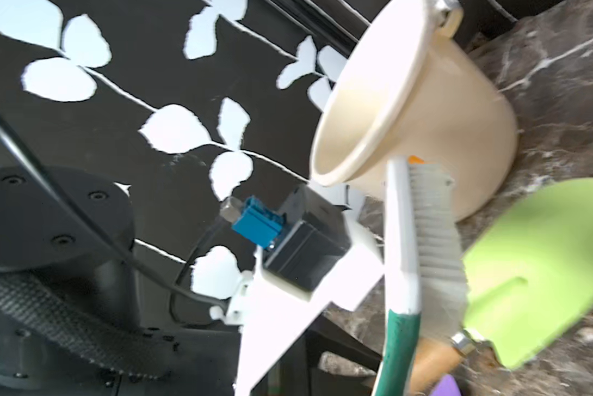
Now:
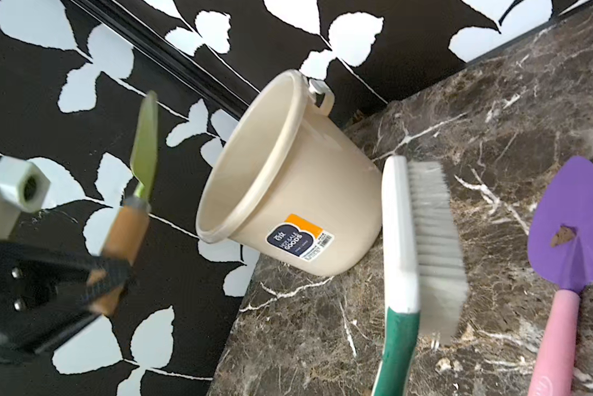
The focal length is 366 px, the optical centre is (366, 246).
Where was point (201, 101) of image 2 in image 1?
[308, 38]
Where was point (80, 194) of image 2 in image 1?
[206, 139]
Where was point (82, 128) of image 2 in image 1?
[205, 74]
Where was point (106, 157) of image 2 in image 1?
[226, 102]
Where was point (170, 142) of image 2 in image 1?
[280, 84]
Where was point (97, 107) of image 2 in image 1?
[216, 52]
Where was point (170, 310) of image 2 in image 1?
hidden
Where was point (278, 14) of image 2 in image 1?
out of view
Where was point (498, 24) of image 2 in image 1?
out of view
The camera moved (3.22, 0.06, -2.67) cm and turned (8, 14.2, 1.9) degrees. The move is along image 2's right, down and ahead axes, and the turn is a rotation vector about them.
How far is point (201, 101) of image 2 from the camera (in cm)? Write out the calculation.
Match in image 1: (308, 38)
Lens distortion: small, but non-square pixels can throw off triangulation
Estimated depth: about 75.2 cm
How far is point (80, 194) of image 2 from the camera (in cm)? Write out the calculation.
Match in image 1: (206, 139)
Lens distortion: small, but non-square pixels can throw off triangulation
Estimated depth: about 60.9 cm
